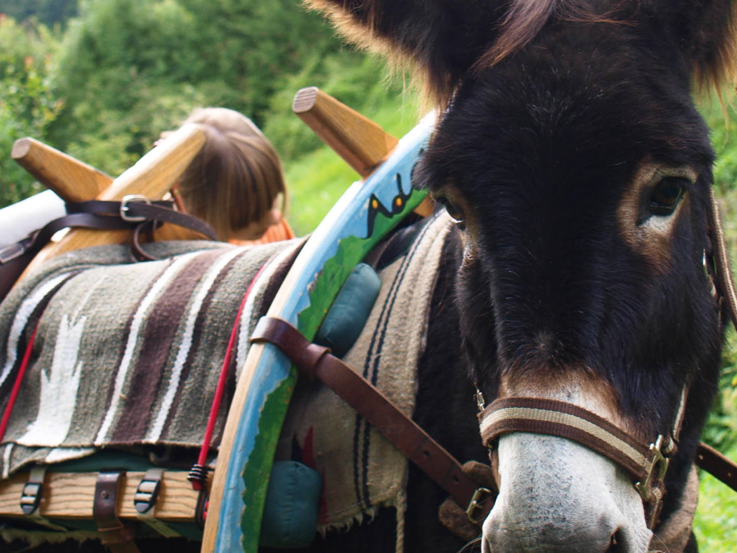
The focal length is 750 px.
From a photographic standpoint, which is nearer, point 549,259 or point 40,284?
point 549,259

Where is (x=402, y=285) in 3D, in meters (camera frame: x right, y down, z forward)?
(0.08, 0.02, 1.76)

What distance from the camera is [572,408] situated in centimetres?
119

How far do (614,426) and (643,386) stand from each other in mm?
145

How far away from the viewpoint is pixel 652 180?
1.33 meters

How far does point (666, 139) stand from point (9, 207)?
214 centimetres

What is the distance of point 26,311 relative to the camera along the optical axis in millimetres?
2170

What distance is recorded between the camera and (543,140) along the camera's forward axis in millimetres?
1302

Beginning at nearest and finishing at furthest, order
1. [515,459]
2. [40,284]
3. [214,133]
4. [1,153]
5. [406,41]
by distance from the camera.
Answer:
[515,459] → [406,41] → [40,284] → [214,133] → [1,153]

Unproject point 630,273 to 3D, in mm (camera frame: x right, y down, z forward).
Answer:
(448, -4, 1297)

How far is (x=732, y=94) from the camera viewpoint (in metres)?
1.66

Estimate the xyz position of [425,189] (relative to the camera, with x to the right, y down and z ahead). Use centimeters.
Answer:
(13, -20, 175)

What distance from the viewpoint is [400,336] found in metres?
1.69

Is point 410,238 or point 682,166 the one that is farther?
point 410,238

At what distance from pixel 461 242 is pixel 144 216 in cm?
137

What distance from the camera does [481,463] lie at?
5.04 feet

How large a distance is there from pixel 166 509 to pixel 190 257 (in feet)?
2.58

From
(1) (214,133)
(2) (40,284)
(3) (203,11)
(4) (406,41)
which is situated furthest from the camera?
(3) (203,11)

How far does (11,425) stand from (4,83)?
24.9 ft

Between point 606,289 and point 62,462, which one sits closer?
point 606,289

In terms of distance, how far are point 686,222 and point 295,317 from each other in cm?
80

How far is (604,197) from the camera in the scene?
1.27m

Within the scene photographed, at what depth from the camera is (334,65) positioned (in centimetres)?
2361
